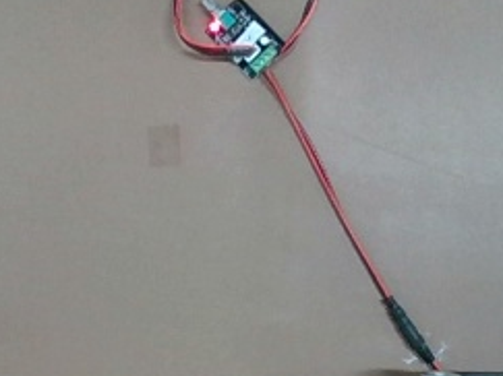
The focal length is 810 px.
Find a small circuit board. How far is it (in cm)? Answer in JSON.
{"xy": [234, 25], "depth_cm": 56.9}
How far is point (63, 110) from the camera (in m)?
0.576
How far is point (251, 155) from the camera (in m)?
0.587
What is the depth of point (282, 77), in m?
0.583
